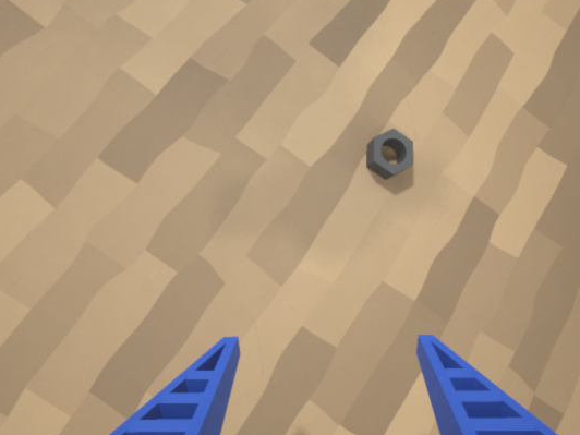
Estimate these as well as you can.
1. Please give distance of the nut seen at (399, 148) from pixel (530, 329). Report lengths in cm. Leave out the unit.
14
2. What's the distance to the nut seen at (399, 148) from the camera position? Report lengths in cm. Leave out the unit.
20
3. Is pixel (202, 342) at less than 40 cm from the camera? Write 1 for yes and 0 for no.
1
